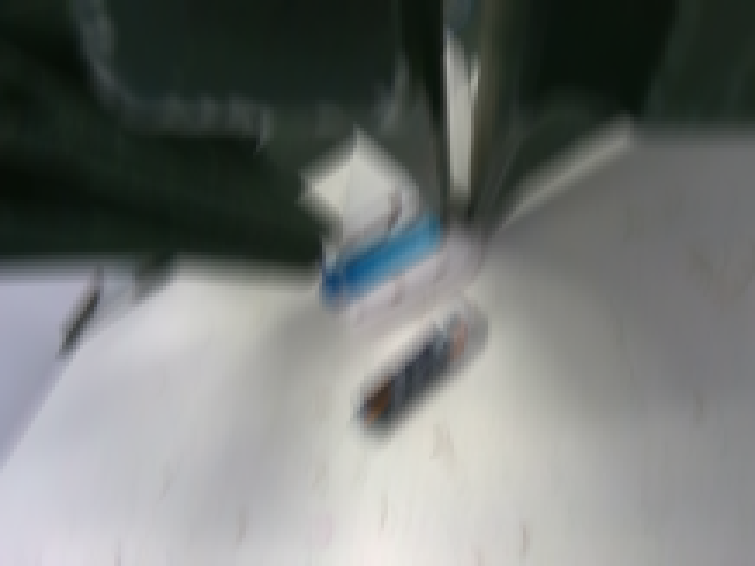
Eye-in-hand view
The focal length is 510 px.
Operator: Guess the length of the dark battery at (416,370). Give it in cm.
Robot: Looks like 4.2 cm.
